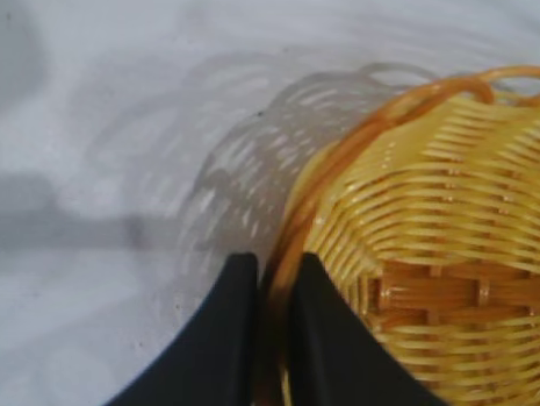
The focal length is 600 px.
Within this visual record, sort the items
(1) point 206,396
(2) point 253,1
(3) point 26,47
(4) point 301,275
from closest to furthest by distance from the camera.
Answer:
(1) point 206,396 < (4) point 301,275 < (3) point 26,47 < (2) point 253,1

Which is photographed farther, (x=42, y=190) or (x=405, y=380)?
(x=42, y=190)

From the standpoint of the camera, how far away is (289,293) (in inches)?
4.24

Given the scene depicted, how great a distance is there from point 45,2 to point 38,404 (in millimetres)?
95

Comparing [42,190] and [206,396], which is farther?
[42,190]

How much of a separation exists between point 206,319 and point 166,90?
0.254 ft

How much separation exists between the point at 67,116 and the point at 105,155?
1.3 cm

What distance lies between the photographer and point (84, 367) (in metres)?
0.15

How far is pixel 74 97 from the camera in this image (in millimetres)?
145

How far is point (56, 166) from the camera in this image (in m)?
0.14

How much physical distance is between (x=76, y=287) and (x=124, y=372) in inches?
1.03

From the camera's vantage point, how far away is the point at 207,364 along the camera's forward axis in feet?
0.27

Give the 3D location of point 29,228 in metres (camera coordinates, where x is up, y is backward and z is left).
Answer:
(-0.006, -0.143, 0.057)

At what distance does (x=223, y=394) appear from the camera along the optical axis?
7.5 centimetres

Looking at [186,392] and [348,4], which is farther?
[348,4]

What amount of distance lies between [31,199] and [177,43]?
0.174ft

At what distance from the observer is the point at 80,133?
0.15m

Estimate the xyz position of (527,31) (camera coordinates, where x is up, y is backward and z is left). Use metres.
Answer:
(0.061, -0.210, -0.092)

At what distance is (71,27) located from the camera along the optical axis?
143 mm

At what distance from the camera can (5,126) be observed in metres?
0.14

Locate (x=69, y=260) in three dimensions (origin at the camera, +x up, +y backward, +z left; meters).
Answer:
(-0.014, -0.148, 0.049)

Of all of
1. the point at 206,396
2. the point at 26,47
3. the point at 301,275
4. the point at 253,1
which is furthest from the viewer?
the point at 253,1
